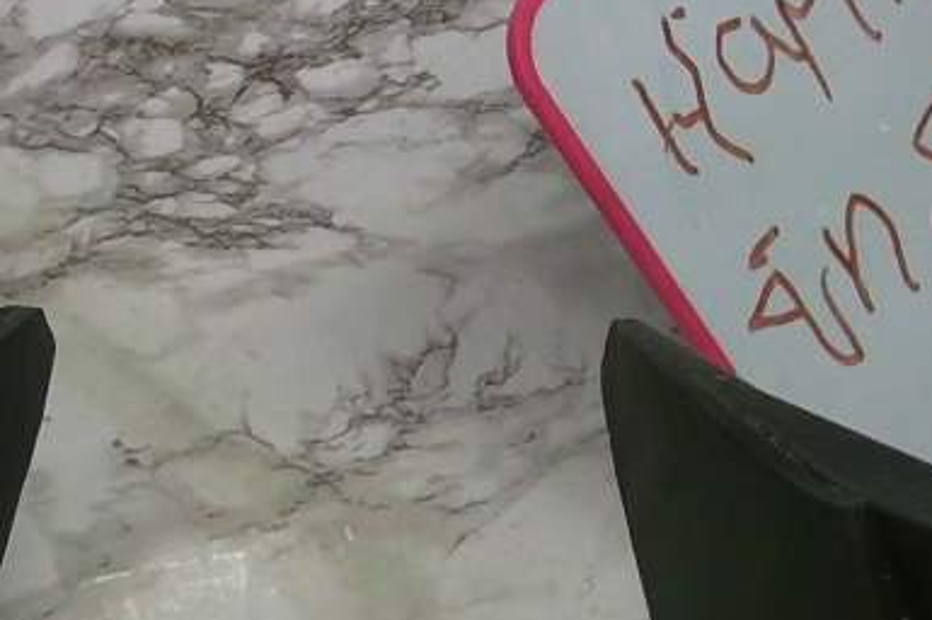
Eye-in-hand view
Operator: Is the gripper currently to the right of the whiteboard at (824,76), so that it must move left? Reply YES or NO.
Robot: NO
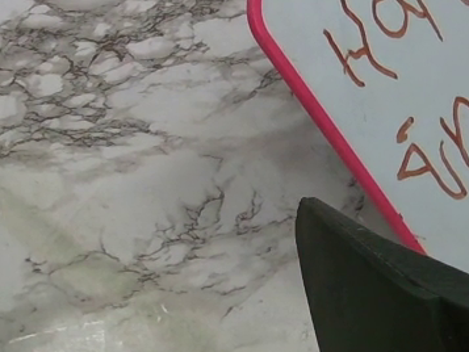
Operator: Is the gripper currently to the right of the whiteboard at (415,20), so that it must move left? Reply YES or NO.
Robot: NO
